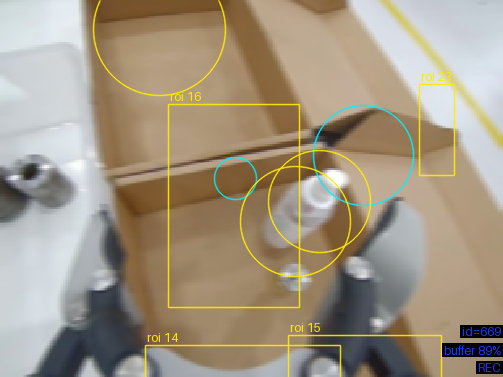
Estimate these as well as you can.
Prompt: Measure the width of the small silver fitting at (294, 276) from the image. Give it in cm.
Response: 2.7 cm

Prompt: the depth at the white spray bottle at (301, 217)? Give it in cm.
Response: 20.1 cm

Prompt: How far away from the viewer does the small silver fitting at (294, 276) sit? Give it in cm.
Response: 23.2 cm

